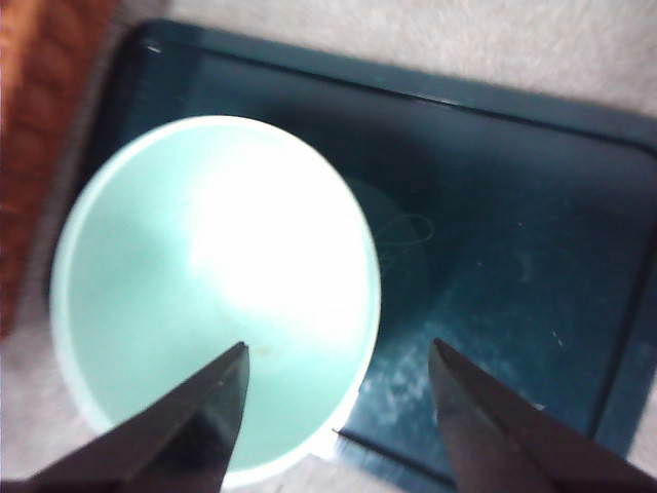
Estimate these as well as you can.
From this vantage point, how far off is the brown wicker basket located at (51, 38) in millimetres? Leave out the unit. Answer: 203
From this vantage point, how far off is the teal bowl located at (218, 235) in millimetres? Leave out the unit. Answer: 210
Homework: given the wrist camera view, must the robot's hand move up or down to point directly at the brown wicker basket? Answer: up
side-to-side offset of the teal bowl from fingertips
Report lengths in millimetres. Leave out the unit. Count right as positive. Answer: -55
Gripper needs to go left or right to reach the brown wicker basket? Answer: left
